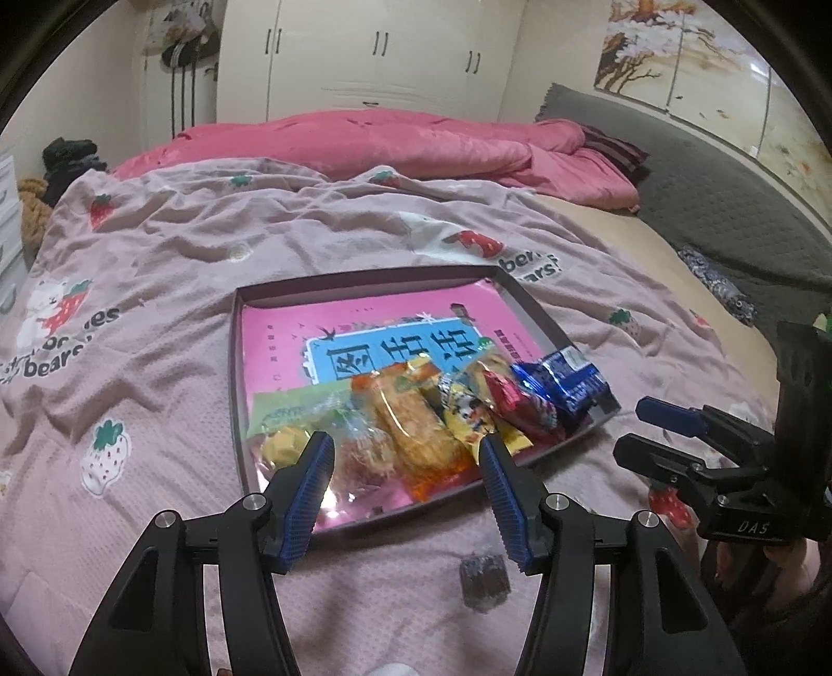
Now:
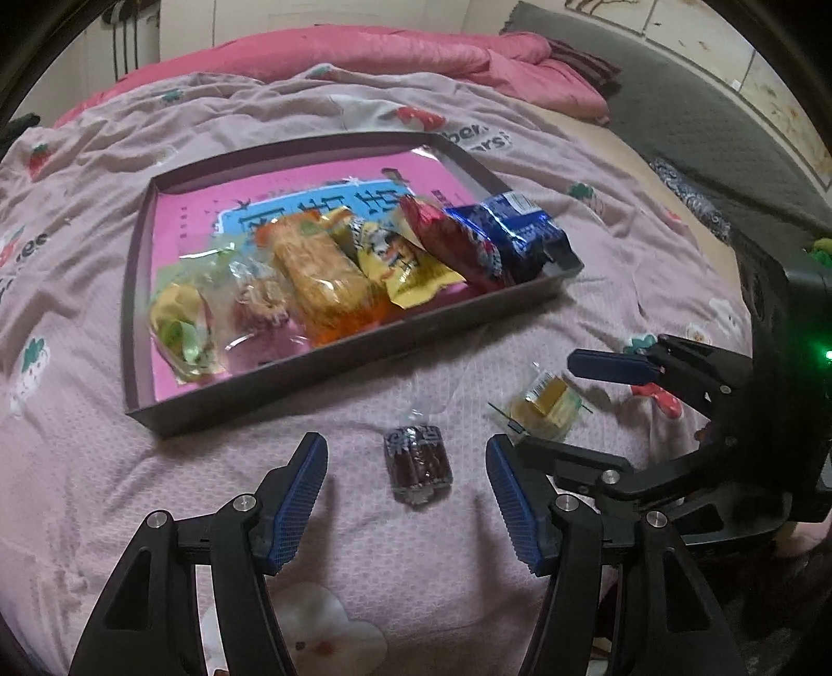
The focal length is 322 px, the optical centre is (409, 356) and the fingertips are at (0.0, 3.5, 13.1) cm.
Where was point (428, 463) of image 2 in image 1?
[496, 582]
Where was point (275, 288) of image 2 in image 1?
[386, 449]
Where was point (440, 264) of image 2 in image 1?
[513, 429]
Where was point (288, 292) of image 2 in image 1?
[395, 451]
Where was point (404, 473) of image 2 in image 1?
[478, 588]
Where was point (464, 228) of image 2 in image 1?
[532, 396]
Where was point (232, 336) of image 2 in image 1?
[350, 487]
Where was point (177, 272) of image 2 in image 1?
[278, 407]
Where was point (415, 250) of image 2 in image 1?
[494, 418]
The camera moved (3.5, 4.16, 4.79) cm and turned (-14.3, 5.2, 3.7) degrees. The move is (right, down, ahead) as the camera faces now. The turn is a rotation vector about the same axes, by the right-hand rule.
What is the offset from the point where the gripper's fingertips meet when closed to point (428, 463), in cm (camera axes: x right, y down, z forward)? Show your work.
Match in image 1: (496, 582)
Lens distortion: too large to triangulate
Estimated depth ≈ 13.6 cm
Right of the camera ≈ 0.8 cm
Down from the camera ≈ 4.7 cm
From the fingertips = (right, down, depth) - fingertips = (0.8, 4.7, 13.6) - (0.0, 3.5, 13.1) = (0.8, 1.2, 0.5) cm
Between the fingers? maybe
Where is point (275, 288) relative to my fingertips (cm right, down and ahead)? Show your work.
Match in image 1: (386, 449)
Lens distortion: too large to triangulate
Estimated depth ≈ 14.3 cm
Right of the camera ≈ -6.5 cm
Down from the camera ≈ -3.3 cm
From the fingertips = (right, down, depth) - fingertips = (-6.5, -3.3, 14.3) - (0.0, 3.5, 13.1) = (-6.5, -6.8, 1.2) cm
Between the fingers? no
